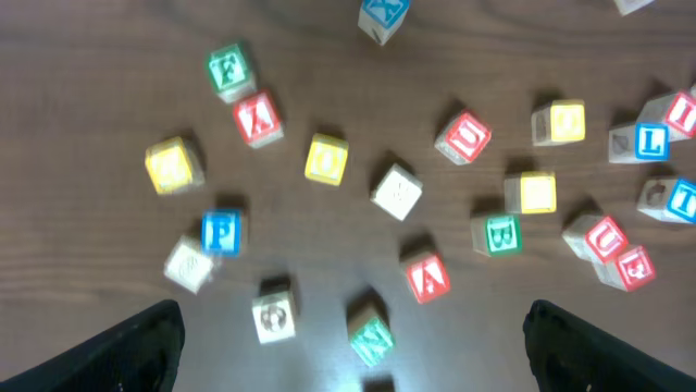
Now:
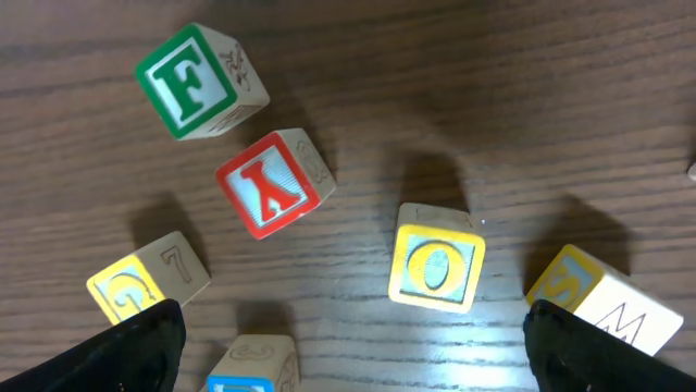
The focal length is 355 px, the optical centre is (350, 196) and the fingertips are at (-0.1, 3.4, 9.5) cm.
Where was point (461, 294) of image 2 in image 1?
[336, 176]
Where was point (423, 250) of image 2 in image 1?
[321, 155]
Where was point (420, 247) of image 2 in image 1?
[320, 153]
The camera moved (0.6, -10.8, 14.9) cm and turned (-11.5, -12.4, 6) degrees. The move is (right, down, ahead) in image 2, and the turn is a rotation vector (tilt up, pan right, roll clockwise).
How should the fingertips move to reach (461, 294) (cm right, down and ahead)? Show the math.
In image 1: (336, 176)
Lens distortion: small
Corrected for the turn = (336, 176) rotated by (11.5, 12.4, -6) degrees = (408, 99)
Shift in y = 99 − 294 = -195 px
Pixels from centre = 99 − 196 = -97 px
Depth = (focal length × move down − pixels from centre × move ahead) ÷ shift = (355 × (-10.8) − (-97) × 14.9) ÷ (-195) = (-3834 − (-1445.3)) ÷ (-195) = -2388.7 ÷ (-195) = 12.2 cm
Right of the camera = (x − centre x) × depth ÷ focal length = (461 − 350) × 12.2 ÷ 355 = 3.8 cm
Down from the camera = (y − centre y) × depth ÷ focal length = (294 − 196) × 12.2 ÷ 355 = 3.4 cm
From the fingertips = (right, down, depth) − fingertips = (3.8, 3.4, 12.2) − (-0.1, 3.4, 9.5) = (3.9, 0.0, 2.7) cm
Would closing now pinch that exact spot? no
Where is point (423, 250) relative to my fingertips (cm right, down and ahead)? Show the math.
In image 1: (321, 155)
Lens distortion: small
Corrected for the turn = (321, 155) rotated by (11.5, 12.4, -6) degrees = (390, 79)
Shift in y = 79 − 250 = -171 px
Pixels from centre = 79 − 196 = -117 px
Depth = (focal length × move down − pixels from centre × move ahead) ÷ shift = (355 × (-10.8) − (-117) × 14.9) ÷ (-171) = (-3834 − (-1743.3)) ÷ (-171) = -2090.7 ÷ (-171) = 12.2 cm
Right of the camera = (x − centre x) × depth ÷ focal length = (423 − 350) × 12.2 ÷ 355 = 2.5 cm
Down from the camera = (y − centre y) × depth ÷ focal length = (250 − 196) × 12.2 ÷ 355 = 1.9 cm
From the fingertips = (right, down, depth) − fingertips = (2.5, 1.9, 12.2) − (-0.1, 3.4, 9.5) = (2.6, -1.5, 2.7) cm
Would closing now pinch that exact spot? no
